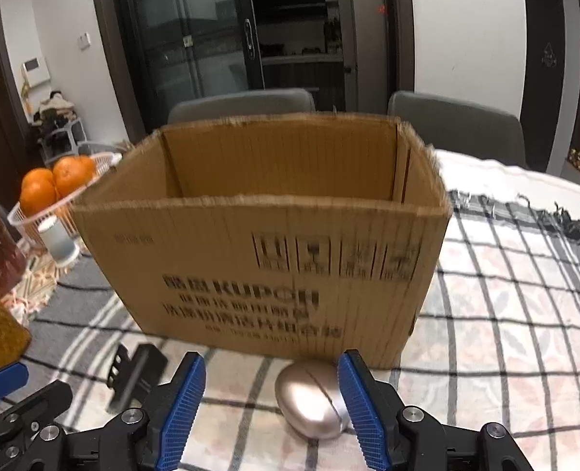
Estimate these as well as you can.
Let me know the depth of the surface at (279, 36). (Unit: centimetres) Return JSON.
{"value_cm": 293.2}
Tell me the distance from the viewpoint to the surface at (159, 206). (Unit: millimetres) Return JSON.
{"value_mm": 144}
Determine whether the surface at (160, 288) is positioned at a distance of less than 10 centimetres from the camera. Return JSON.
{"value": false}
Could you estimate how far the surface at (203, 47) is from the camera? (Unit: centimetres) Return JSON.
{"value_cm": 128.8}
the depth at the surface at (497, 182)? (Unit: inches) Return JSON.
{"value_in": 18.2}
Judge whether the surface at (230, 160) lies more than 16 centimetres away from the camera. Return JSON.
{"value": true}
